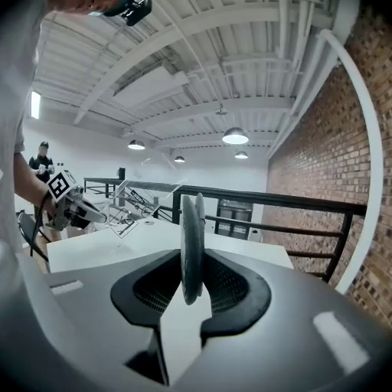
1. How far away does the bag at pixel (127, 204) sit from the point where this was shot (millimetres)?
307 millimetres
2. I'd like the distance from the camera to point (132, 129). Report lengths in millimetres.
3472 millimetres
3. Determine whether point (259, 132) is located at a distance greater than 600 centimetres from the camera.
no
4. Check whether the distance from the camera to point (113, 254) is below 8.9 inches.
no
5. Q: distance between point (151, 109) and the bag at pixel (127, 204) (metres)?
3.612 metres
